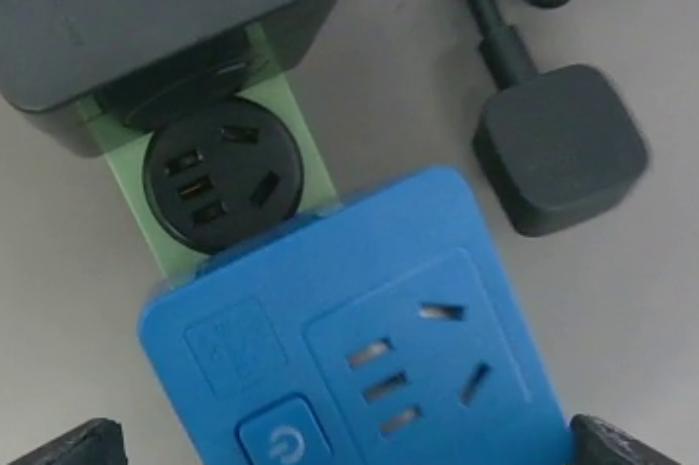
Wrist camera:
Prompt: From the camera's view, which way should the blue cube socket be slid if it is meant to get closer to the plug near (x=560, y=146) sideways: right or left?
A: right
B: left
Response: A: right

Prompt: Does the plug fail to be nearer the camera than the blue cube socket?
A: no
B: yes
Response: B: yes

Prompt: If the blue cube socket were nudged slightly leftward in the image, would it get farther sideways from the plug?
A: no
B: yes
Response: B: yes

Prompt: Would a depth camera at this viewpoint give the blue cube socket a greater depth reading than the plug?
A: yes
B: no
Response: B: no

